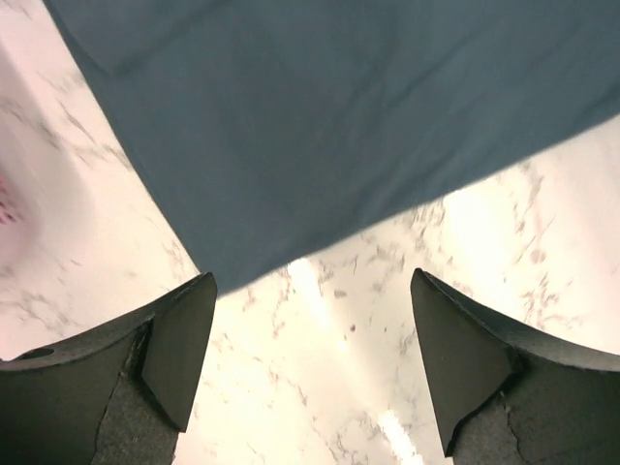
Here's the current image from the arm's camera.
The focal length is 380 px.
Along the viewing direction, how far away is the surface at (471, 124)?

That's 29.0 cm.

From this vantage point, how far off is the surface at (326, 175)?

29.6 cm from the camera.

Depth to the surface at (491, 449), please.

About 8.3 cm.

Let me know the depth of the surface at (601, 326).

Somewhere near 32.5 cm.

